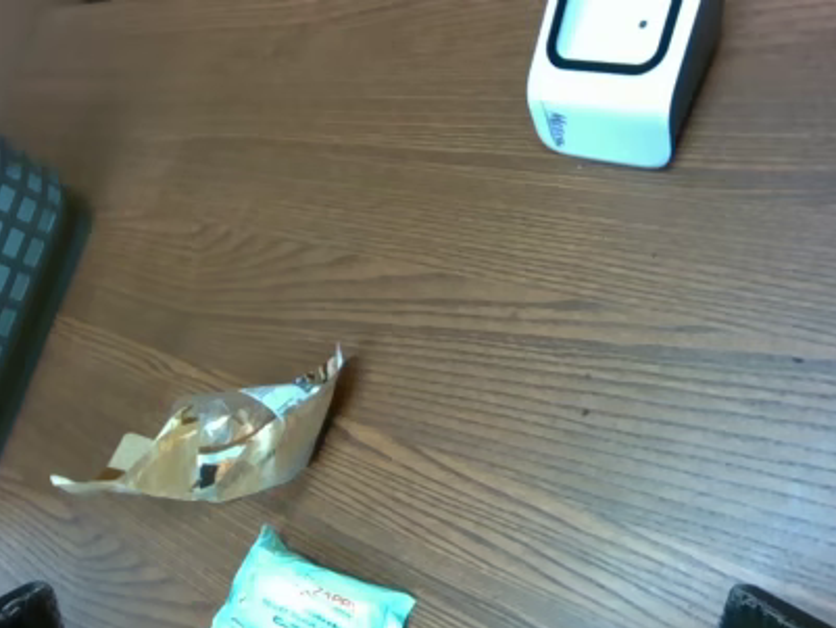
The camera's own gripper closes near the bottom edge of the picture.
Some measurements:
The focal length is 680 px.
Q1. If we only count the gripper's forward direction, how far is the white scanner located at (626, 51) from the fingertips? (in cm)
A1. Something like 34.6 cm.

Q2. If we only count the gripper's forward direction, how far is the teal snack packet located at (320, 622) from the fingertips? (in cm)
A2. Something like 25.2 cm.

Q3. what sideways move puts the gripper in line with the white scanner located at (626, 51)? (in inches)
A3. Looks like 5.2 in right.

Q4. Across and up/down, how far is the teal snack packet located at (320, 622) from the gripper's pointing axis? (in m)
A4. It's 0.043 m left and 0.251 m down in the gripper's frame.

